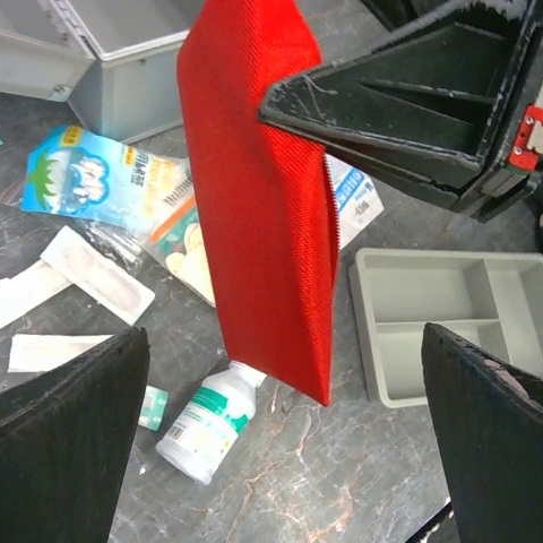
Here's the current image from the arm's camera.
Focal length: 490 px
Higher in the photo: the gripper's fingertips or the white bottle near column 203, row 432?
The gripper's fingertips
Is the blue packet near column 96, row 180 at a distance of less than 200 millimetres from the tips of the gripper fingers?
Nope
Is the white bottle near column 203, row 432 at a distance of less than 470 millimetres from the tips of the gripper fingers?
Yep
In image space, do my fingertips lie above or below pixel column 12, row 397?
Above
